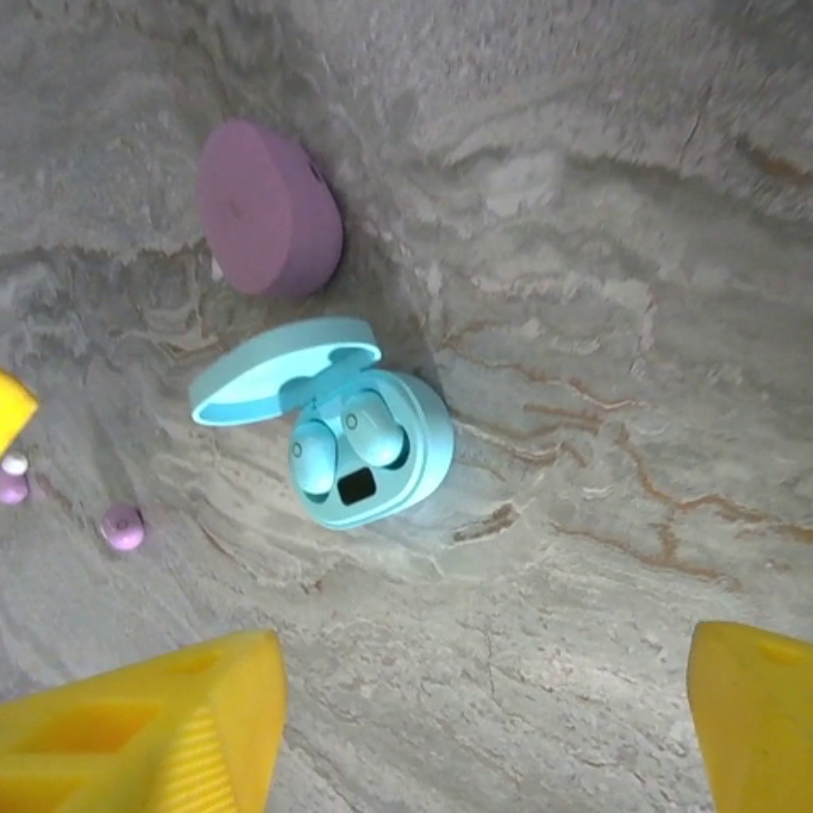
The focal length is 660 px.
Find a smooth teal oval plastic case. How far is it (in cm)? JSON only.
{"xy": [305, 365], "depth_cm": 17.1}
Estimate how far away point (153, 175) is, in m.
0.28
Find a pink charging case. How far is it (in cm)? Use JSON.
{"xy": [268, 210], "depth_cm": 19.5}
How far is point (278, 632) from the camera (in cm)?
24.4
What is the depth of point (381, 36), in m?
0.20
